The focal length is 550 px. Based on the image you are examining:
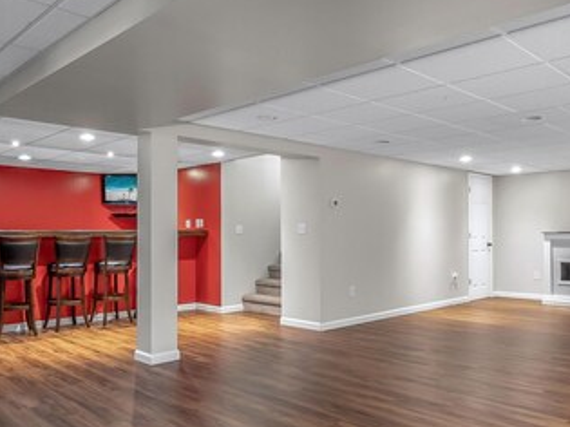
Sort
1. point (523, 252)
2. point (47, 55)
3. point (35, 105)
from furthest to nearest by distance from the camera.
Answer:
point (523, 252) → point (35, 105) → point (47, 55)

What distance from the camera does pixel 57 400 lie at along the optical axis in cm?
389

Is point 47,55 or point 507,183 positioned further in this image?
point 507,183

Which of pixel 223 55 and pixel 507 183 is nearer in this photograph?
pixel 223 55

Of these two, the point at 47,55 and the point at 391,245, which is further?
the point at 391,245

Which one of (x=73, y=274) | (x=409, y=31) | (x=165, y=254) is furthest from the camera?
(x=73, y=274)

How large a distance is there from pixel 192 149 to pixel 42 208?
343cm

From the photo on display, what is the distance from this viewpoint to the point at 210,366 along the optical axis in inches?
193

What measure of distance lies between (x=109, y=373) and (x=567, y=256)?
7.47 metres

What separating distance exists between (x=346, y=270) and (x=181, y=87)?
4.02 metres

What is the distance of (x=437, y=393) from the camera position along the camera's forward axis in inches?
158

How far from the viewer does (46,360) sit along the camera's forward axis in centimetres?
510

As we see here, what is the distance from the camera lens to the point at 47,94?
3790mm

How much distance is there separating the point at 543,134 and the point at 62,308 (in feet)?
19.8

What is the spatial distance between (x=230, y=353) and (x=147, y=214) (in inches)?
64.0

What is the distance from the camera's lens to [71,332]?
258 inches

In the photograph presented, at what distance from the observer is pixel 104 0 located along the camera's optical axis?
2659 mm

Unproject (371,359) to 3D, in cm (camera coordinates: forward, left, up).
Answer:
(515, -83, -140)

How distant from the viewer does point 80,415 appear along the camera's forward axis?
3564 millimetres

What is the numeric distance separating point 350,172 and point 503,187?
4.30 metres

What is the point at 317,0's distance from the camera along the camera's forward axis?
7.60 ft

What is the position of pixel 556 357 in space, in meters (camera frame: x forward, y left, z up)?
(5.18, -2.62, -1.39)

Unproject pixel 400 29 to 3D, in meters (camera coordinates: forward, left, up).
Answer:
(2.64, -0.55, 0.86)
